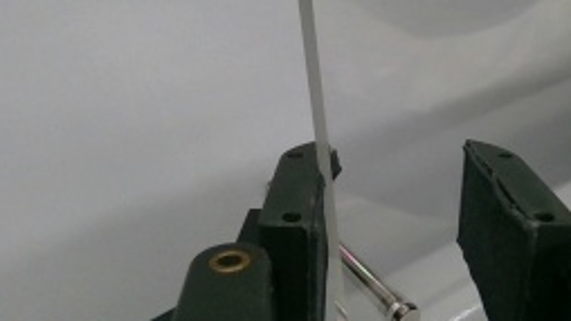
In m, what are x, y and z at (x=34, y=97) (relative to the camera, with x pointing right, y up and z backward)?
(-0.087, 0.022, -0.182)

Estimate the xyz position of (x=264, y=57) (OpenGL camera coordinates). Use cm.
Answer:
(-0.8, 4.3, -20.5)

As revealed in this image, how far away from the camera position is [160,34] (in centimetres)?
20.7

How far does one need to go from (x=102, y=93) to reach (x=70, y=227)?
0.06 meters

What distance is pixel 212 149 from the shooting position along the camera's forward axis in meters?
0.17

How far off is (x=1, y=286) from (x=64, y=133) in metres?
0.05

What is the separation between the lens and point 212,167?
169mm

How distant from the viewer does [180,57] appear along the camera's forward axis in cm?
20.0

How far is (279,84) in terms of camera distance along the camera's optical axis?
0.642 feet

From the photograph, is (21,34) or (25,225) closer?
(25,225)

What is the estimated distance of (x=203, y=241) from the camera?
15.2 centimetres

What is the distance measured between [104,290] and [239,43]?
0.11 metres

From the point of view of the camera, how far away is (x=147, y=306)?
14.0 centimetres

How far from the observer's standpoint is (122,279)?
14.4cm

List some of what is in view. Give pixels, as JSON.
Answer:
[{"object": "metal pin", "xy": [378, 295]}]

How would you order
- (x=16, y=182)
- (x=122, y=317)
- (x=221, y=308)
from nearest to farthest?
1. (x=221, y=308)
2. (x=122, y=317)
3. (x=16, y=182)

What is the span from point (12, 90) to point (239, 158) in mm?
84

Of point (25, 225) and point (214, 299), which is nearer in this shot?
point (214, 299)
